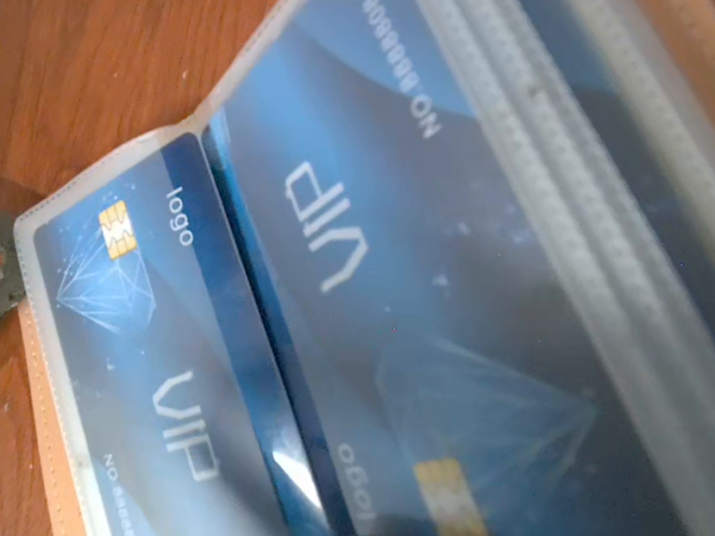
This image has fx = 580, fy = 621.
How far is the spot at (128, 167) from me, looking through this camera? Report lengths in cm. Around 11.5 cm.
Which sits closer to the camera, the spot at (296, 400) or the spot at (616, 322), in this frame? The spot at (616, 322).
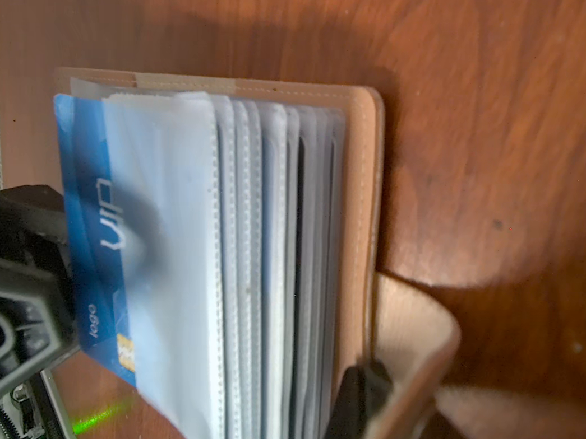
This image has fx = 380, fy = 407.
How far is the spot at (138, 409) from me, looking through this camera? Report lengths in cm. Around 24.7 cm.
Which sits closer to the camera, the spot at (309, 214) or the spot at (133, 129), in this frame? The spot at (309, 214).
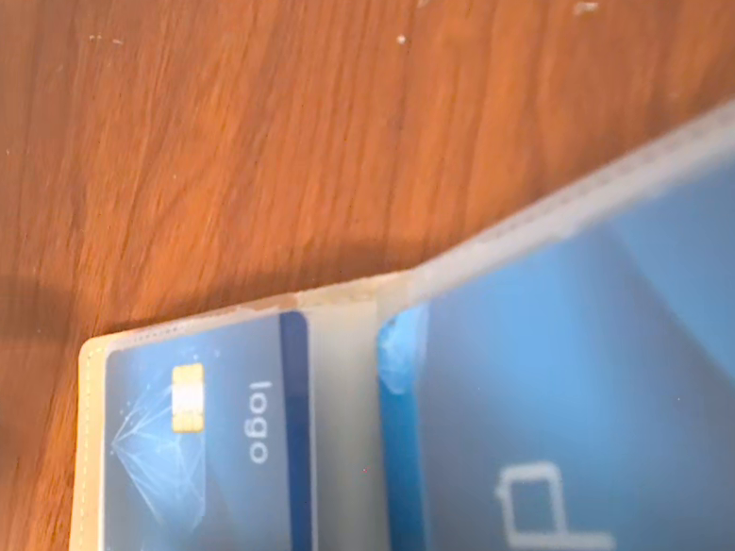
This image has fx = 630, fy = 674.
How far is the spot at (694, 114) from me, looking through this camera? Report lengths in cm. Around 10.1 cm.
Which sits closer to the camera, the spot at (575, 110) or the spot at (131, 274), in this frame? The spot at (575, 110).
